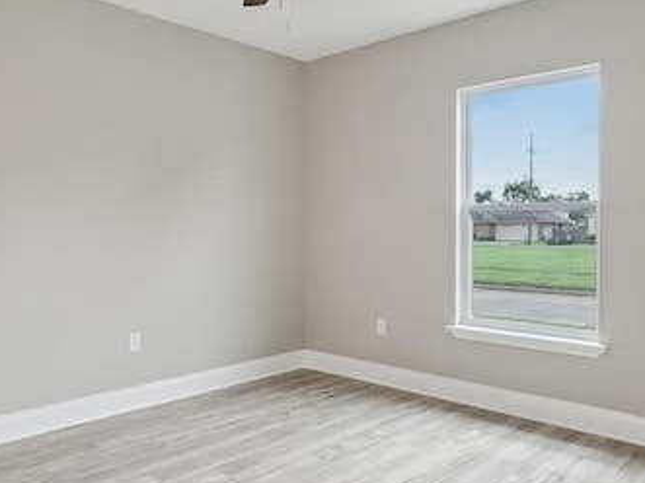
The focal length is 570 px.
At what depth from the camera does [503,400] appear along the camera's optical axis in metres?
3.74

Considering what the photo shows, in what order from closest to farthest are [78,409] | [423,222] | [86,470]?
[86,470] → [78,409] → [423,222]

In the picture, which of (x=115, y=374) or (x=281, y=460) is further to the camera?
(x=115, y=374)

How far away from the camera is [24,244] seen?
133 inches

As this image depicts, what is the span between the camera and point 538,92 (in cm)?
373

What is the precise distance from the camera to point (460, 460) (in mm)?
2966

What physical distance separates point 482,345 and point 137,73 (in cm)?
299

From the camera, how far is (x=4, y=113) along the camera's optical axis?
329 cm

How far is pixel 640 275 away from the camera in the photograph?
125 inches

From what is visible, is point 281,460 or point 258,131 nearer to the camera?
point 281,460

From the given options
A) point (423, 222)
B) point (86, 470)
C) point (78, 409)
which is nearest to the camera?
point (86, 470)

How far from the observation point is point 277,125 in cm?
482

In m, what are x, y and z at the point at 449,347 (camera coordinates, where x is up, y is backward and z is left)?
(-0.76, -4.06, -0.91)

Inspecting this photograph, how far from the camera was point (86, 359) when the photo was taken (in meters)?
3.64

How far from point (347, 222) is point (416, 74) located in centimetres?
129

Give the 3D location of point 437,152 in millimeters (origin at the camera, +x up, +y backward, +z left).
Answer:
(646, -4138, -844)

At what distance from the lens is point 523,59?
3647 mm

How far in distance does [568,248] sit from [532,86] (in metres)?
1.10

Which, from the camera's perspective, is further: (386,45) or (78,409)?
(386,45)

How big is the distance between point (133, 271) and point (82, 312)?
1.38ft

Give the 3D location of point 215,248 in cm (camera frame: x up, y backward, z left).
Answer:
(-5, -437, 81)

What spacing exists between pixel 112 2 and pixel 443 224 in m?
2.69

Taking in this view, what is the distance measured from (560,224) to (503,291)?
0.62m
